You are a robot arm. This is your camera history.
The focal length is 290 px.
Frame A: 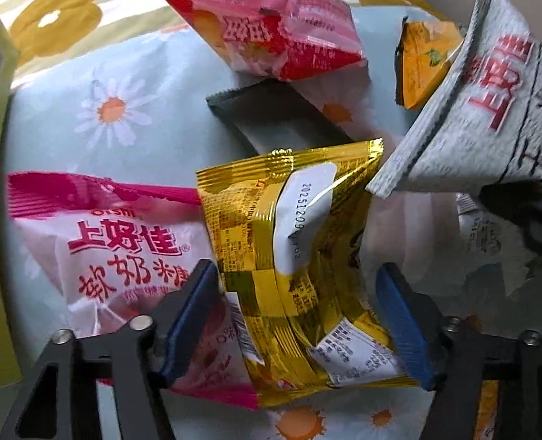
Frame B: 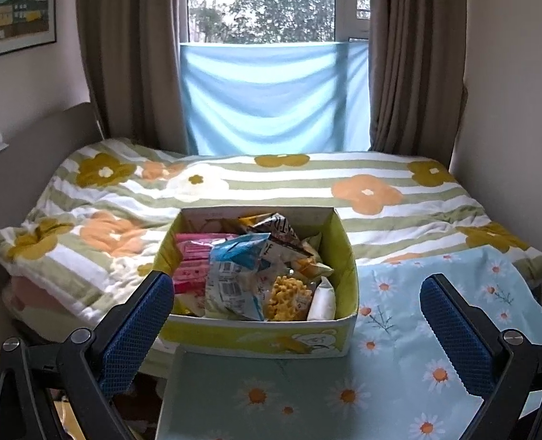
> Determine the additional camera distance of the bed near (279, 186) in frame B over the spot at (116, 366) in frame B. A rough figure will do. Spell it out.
One hundred fifteen centimetres
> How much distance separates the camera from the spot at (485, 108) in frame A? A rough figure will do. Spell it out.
Seven centimetres
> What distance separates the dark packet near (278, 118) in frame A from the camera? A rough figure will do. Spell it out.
Fifteen centimetres
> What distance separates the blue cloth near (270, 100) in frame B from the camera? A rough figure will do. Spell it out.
One hundred fifty-six centimetres
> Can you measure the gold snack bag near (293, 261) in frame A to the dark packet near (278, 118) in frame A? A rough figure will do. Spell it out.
Nine centimetres
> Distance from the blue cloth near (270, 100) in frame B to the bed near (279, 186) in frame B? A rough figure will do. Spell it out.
Sixty-three centimetres
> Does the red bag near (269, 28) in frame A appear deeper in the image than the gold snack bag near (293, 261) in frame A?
Yes
